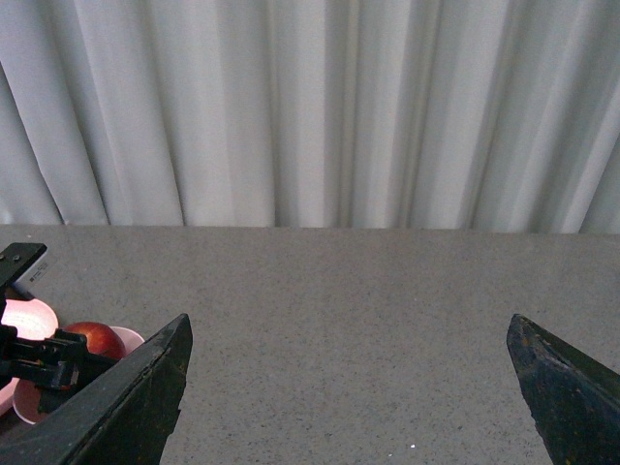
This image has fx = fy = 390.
With respect to the fingers, the apple at <104, 343> is located on the left.
According to the wrist camera, the apple at <104, 343> sits relative to the claw's center line at 200 mm down.
In camera coordinates, the apple at <104, 343> has a depth of 363 mm.
